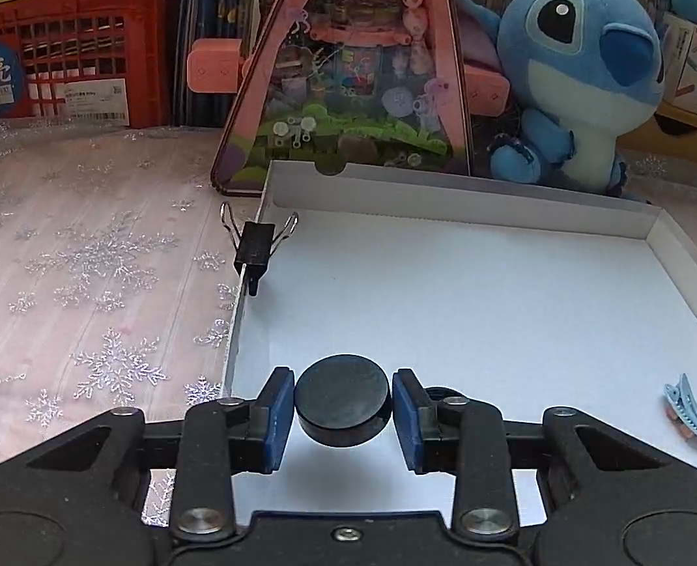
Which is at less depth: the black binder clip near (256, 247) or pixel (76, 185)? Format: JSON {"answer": "black binder clip near (256, 247)"}
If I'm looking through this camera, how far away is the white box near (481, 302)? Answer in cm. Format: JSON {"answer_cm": 26.4}
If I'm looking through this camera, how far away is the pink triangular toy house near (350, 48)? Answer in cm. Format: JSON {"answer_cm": 28.2}
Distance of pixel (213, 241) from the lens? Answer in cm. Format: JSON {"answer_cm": 27.7}
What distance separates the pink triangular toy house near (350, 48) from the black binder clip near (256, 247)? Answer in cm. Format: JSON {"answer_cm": 14.9}
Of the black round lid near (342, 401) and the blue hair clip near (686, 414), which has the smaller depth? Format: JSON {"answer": "black round lid"}
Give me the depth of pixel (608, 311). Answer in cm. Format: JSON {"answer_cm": 27.2}
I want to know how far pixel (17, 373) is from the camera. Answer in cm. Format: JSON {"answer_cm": 18.6}
